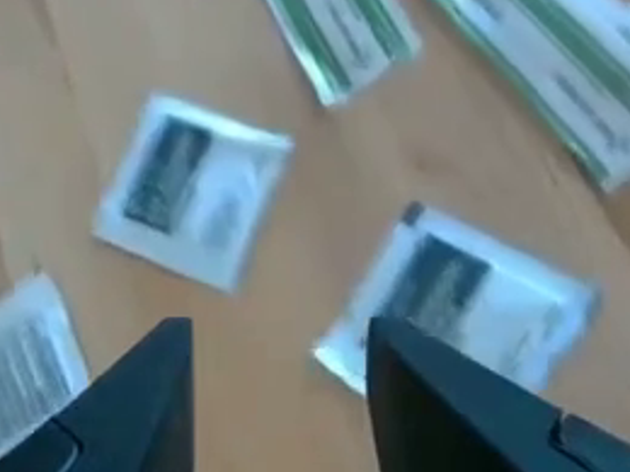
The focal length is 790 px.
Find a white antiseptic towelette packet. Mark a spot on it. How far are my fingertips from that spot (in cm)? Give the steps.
Where the fingertips would meet: at (300, 358), depth ≈ 10.9 cm
White antiseptic towelette packet: at (483, 298), depth ≈ 20.6 cm
Ahead = object depth − fingertip depth = 20.6 − 10.9 = 9.7 cm
Right of the fingertips ≈ 5.7 cm
Down from the fingertips ≈ 0.1 cm
Total distance = √(ahead² + right² + down²) = √(9.7² + 5.7² + 0.1²) = 11.3 cm
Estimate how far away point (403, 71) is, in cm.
23.3
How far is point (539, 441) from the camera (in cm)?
7.1
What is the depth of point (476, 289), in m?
0.21
